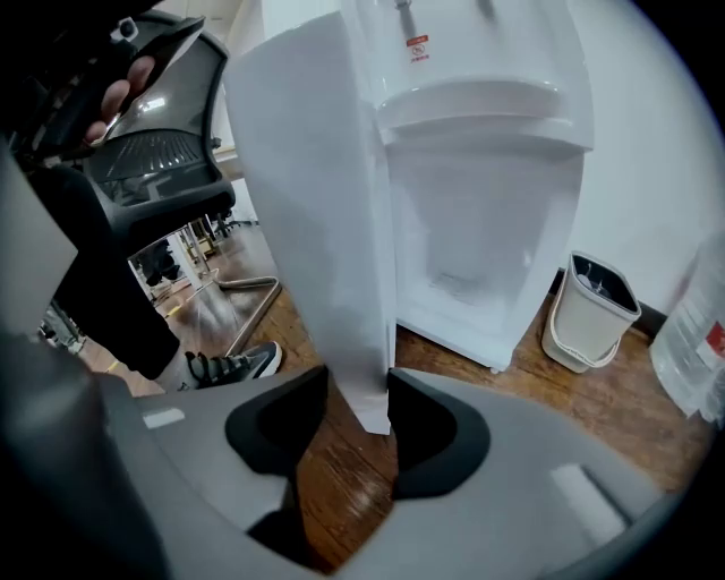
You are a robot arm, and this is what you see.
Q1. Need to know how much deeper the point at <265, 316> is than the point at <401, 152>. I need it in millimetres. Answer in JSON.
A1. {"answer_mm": 346}

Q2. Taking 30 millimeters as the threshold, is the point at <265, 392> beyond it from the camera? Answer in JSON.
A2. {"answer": true}

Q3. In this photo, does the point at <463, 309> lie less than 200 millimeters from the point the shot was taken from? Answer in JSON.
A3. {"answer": false}

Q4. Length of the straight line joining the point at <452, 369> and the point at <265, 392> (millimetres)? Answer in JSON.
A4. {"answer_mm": 361}

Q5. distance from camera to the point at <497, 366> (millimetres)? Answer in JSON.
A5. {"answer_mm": 264}

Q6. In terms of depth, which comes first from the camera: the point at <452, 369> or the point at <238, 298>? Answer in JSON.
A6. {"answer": "point at <452, 369>"}

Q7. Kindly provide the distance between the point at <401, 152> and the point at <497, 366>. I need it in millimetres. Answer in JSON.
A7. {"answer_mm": 408}

